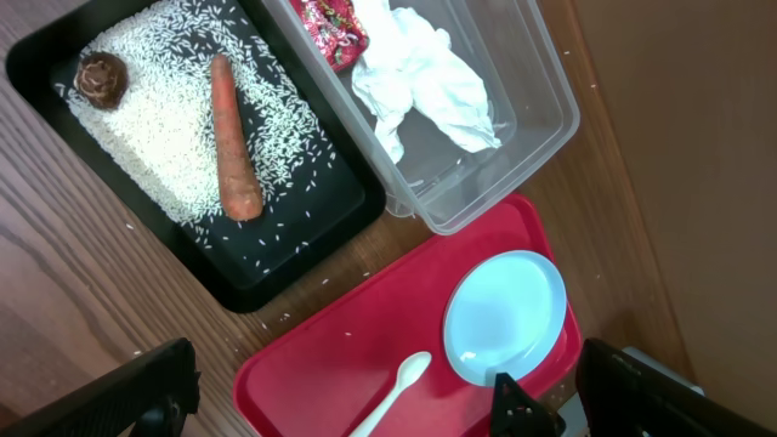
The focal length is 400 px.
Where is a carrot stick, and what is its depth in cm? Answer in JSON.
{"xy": [238, 183], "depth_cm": 34.2}
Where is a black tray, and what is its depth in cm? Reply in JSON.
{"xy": [349, 199], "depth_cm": 41.5}
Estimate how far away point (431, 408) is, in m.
0.509
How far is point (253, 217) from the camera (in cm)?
35.6
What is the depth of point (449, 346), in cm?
49.4
